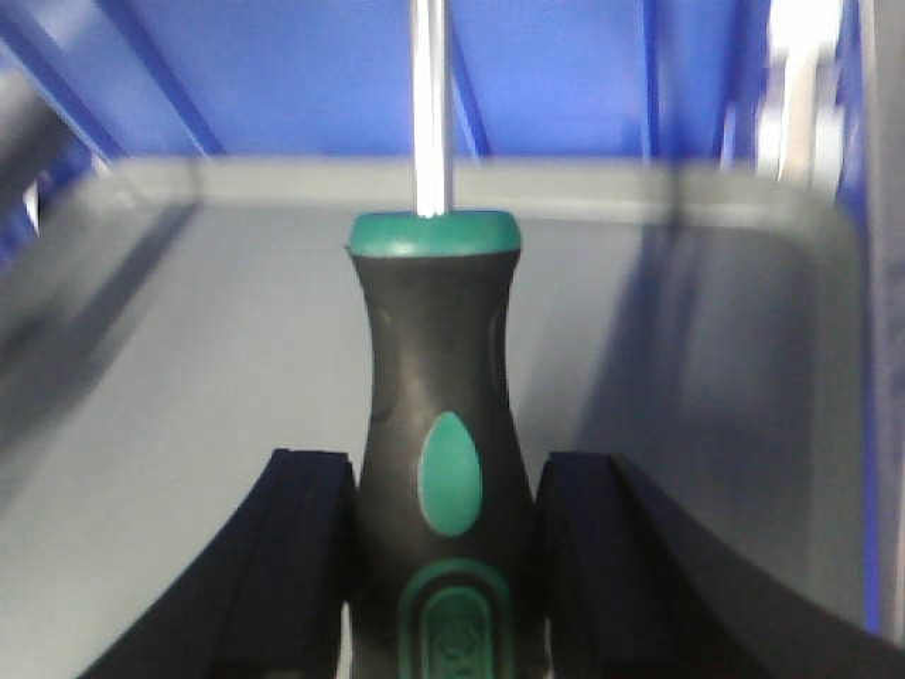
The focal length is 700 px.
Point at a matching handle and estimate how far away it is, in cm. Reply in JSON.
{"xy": [443, 467], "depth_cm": 9.7}
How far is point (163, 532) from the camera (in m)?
0.23
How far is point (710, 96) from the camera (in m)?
0.21
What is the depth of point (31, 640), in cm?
21.8
